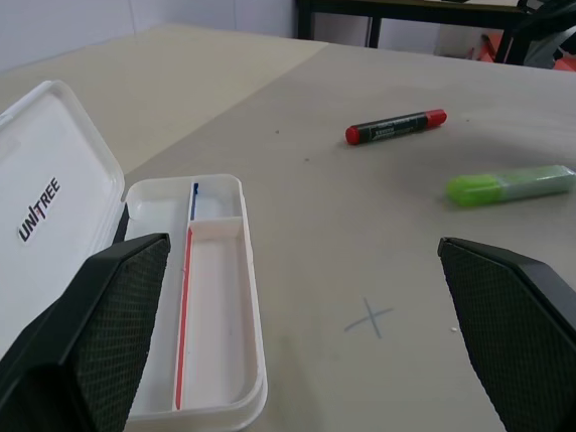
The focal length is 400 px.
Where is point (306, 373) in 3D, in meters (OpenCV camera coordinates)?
(0.009, 0.078, 0.195)

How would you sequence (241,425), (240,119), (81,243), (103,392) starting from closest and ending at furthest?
(103,392)
(241,425)
(81,243)
(240,119)

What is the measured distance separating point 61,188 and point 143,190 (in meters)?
0.09

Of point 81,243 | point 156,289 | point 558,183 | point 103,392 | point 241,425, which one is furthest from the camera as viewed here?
point 558,183

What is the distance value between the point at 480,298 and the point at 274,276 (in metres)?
0.18

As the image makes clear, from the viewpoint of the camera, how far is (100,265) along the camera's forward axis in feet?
0.24

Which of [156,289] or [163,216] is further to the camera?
[163,216]

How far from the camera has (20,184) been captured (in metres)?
0.19

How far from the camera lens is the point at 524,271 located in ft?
0.23

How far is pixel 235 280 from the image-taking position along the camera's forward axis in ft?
0.80

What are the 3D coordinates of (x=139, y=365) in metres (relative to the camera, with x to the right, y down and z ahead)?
(-0.030, 0.030, 0.078)

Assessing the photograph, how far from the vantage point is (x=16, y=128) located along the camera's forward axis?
0.664 ft

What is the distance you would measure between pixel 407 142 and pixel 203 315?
0.999 feet

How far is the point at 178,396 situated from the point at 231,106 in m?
0.41

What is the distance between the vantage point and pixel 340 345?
0.680ft

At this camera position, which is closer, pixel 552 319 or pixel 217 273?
pixel 552 319

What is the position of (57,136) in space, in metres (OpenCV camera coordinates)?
(-0.141, -0.049, 0.239)

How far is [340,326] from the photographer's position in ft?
0.72

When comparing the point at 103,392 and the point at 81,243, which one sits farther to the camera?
the point at 81,243

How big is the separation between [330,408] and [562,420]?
0.438 feet

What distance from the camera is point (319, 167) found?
0.38 meters

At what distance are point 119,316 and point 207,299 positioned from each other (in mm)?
166

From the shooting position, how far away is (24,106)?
0.698 ft
